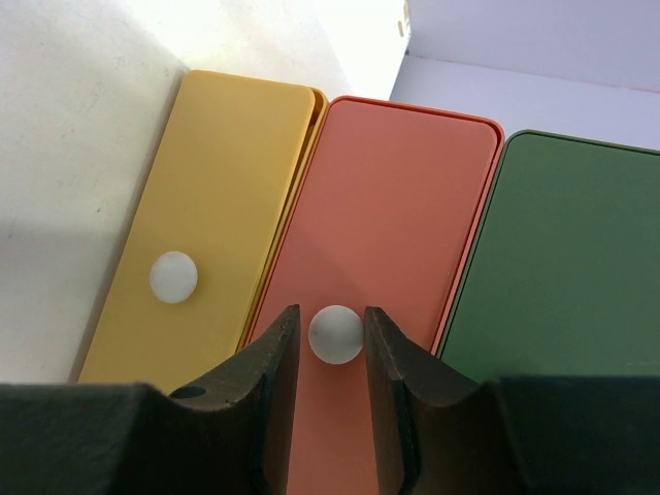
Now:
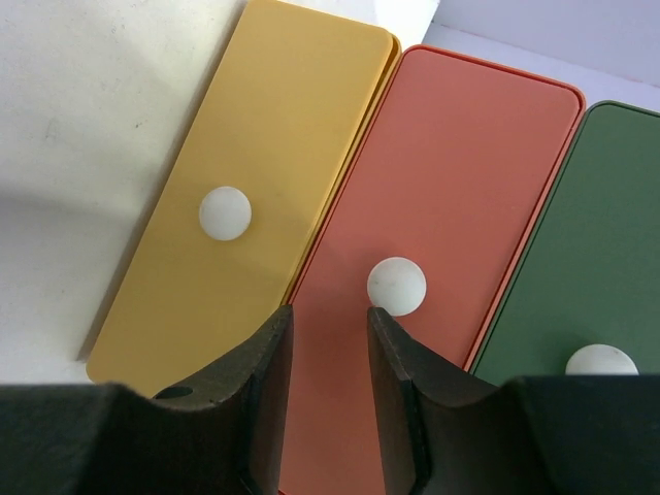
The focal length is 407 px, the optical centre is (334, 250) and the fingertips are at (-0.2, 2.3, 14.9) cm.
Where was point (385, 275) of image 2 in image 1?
[323, 325]
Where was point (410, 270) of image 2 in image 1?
[347, 318]
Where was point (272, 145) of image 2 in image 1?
[214, 208]
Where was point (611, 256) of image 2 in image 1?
[542, 281]
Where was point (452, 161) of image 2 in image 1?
[383, 206]
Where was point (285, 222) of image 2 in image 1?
[230, 278]
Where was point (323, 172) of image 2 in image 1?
[263, 225]
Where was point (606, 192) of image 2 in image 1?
[533, 219]
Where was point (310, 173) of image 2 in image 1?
[251, 229]
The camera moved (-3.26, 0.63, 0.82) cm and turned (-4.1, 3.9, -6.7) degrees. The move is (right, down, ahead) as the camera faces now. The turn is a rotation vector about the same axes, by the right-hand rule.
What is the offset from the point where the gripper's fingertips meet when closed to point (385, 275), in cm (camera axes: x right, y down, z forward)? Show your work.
Match in image 1: (323, 325)
Lens distortion: small
With the camera's turn undone = (323, 325) rotated by (4.1, -3.9, 6.7) degrees = (289, 292)
Shift in x = 289 - 385 = -96 px
Pixels from centre = 289 - 334 = -45 px
Depth = (focal length * move right - pixels from centre * move ahead) / shift = (407 * (-3.26) - (-45) * 0.82) / (-96) = (-1326.82 - (-36.9)) / (-96) = -1289.92 / (-96) = 13.4 cm
Right of the camera = (x - centre x) * depth / focal length = (385 - 334) * 13.4 / 407 = 1.7 cm
Down from the camera = (y - centre y) * depth / focal length = (275 - 250) * 13.4 / 407 = 0.8 cm
Offset = (right, down, depth) - fingertips = (1.7, 0.8, 13.4) - (-0.2, 2.3, 14.9) = (1.9, -1.5, -1.5) cm
Would closing now pinch that exact spot? no
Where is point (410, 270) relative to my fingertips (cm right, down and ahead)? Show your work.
Match in image 1: (347, 318)
Lens distortion: small
With the camera's turn undone = (347, 318) rotated by (4.1, -3.9, 6.7) degrees = (313, 288)
Shift in x = 313 - 410 = -97 px
Pixels from centre = 313 - 334 = -21 px
Depth = (focal length * move right - pixels from centre * move ahead) / shift = (407 * (-3.26) - (-21) * 0.82) / (-97) = (-1326.82 - (-17.22)) / (-97) = -1309.6 / (-97) = 13.5 cm
Right of the camera = (x - centre x) * depth / focal length = (410 - 334) * 13.5 / 407 = 2.5 cm
Down from the camera = (y - centre y) * depth / focal length = (270 - 250) * 13.5 / 407 = 0.7 cm
Offset = (right, down, depth) - fingertips = (2.5, 0.7, 13.5) - (-0.2, 2.3, 14.9) = (2.7, -1.6, -1.4) cm
Would closing now pinch that exact spot? no
